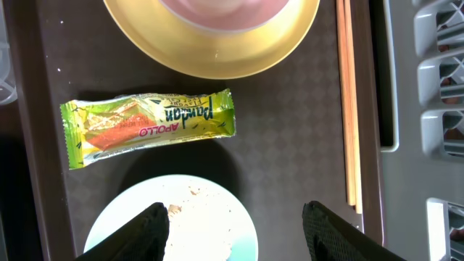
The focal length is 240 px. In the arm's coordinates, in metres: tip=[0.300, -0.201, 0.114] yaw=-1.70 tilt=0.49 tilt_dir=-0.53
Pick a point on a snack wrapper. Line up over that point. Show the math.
Snack wrapper: at (117, 126)
Spot straight below the gripper: (205, 166)
Error right in the image ≈ -0.073 m
Error up in the image ≈ 0.035 m
Image right, in the arm's axes = (cos(yaw), sin(yaw)) = (cos(-1.70), sin(-1.70)) = (-0.129, -0.992)
Image up, in the arm's axes = (-sin(yaw), cos(yaw)) = (0.992, -0.129)
Move = error right × image right + error up × image up = -0.073 × (-0.129, -0.992) + 0.035 × (0.992, -0.129) = (0.044, 0.068) m
New position = tip + move = (0.300, -0.201) + (0.044, 0.068) = (0.344, -0.133) m
Length of the move = √(0.044² + 0.068²) = 0.081 m
Lined up before moving (within 0.02 m)? 0.081 ≥ 0.02, so no
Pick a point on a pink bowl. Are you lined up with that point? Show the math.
Pink bowl: at (233, 15)
Spot straight below the gripper: (205, 166)
Error right in the image ≈ 0.017 m
Error up in the image ≈ 0.124 m
Image right, in the arm's axes = (cos(yaw), sin(yaw)) = (cos(-1.70), sin(-1.70)) = (-0.129, -0.992)
Image up, in the arm's axes = (-sin(yaw), cos(yaw)) = (0.992, -0.129)
Move = error right × image right + error up × image up = 0.017 × (-0.129, -0.992) + 0.124 × (0.992, -0.129) = (0.121, -0.033) m
New position = tip + move = (0.300, -0.201) + (0.121, -0.033) = (0.421, -0.234) m
Length of the move = √(0.121² + (-0.033)²) = 0.125 m
Lined up (within 0.02 m)? 0.125 ≥ 0.02, so no
